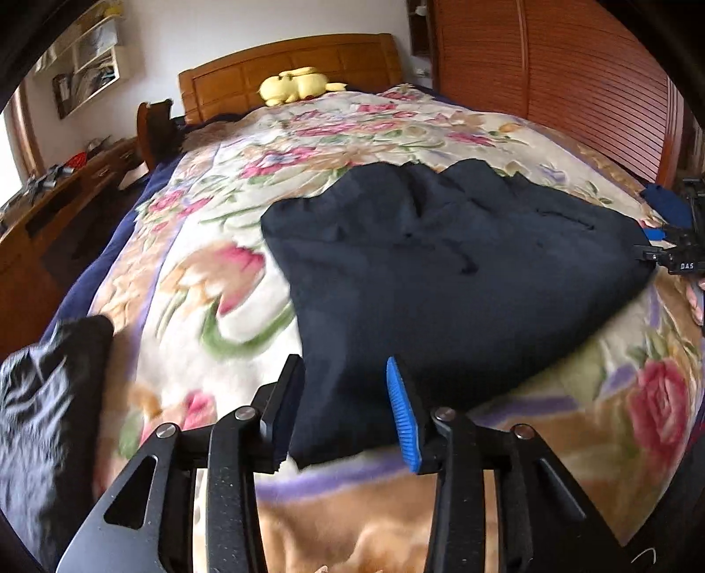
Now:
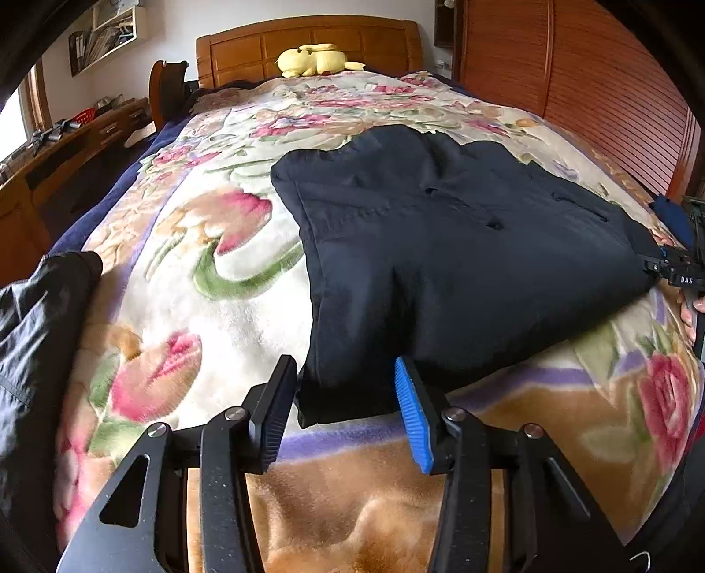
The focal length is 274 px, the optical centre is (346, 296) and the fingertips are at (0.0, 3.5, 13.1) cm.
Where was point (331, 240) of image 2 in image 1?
[317, 305]
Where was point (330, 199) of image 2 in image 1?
[315, 256]
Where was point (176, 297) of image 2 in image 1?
[187, 359]
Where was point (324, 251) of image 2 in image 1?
[311, 317]
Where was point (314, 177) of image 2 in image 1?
[300, 231]
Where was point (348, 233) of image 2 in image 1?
[333, 293]
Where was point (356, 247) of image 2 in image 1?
[340, 309]
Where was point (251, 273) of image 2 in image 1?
[252, 333]
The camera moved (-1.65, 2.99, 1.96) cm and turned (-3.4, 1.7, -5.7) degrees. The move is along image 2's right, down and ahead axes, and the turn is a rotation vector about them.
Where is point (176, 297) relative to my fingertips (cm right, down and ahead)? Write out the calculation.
Match in image 1: (187, 359)
Lens distortion: too large to triangulate
Estimated depth ≈ 20.3 cm
Right of the camera ≈ -14.6 cm
Down from the camera ≈ 0.1 cm
From the fingertips = (right, down, depth) - fingertips = (-14.6, 0.1, 20.3) - (0.0, 3.5, 13.1) = (-14.6, -3.4, 7.2) cm
Would closing now pinch that exact spot? no
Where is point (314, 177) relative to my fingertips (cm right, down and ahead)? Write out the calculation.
Match in image 1: (300, 231)
Lens distortion: too large to triangulate
Estimated depth ≈ 21.7 cm
Right of the camera ≈ -2.7 cm
Down from the camera ≈ -10.1 cm
From the fingertips = (right, down, depth) - fingertips = (-2.7, -10.1, 21.7) - (0.0, 3.5, 13.1) = (-2.7, -13.6, 8.6) cm
Would closing now pinch that exact spot? no
